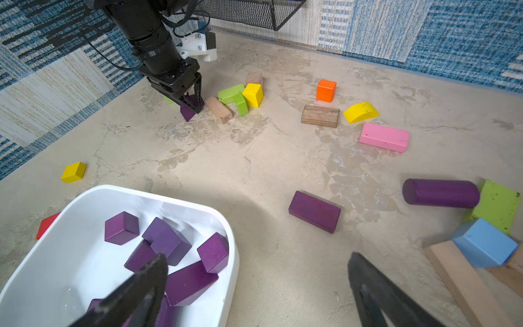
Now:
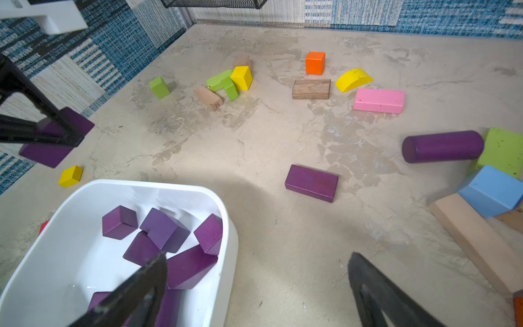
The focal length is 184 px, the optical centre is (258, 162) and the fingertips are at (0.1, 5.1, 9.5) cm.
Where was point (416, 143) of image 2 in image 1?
[416, 186]
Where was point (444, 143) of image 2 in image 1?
[443, 191]
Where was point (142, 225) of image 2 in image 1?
[144, 234]
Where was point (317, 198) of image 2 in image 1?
[318, 227]
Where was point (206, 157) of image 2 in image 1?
[212, 170]
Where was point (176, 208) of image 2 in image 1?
[180, 220]
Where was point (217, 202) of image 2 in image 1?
[223, 223]
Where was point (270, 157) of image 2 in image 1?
[276, 179]
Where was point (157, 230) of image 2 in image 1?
[160, 242]
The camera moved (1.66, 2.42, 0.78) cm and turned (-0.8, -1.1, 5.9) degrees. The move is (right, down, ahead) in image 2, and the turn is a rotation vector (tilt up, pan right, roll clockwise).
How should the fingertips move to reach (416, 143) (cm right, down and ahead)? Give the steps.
In image 1: (416, 186)
Lens distortion: small, but non-square pixels can throw off triangulation
Depth by eye ~ 20.3 cm
Right of the camera ~ 17.5 cm
Down from the camera ~ -1.9 cm
Offset = (right, down, depth) - fingertips = (17.5, -1.9, 20.3) - (0.1, 5.1, 9.5) = (17.4, -7.0, 10.8) cm
Between the fingers? no
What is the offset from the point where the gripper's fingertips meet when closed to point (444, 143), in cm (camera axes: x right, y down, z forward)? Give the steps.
In image 1: (443, 191)
Lens distortion: small, but non-square pixels can throw off triangulation
Depth by eye ~ 19.6 cm
Right of the camera ~ 19.9 cm
Down from the camera ~ -1.8 cm
Offset = (right, down, depth) - fingertips = (19.9, -1.8, 19.6) - (0.1, 5.1, 9.5) = (19.8, -6.9, 10.1) cm
Between the fingers? no
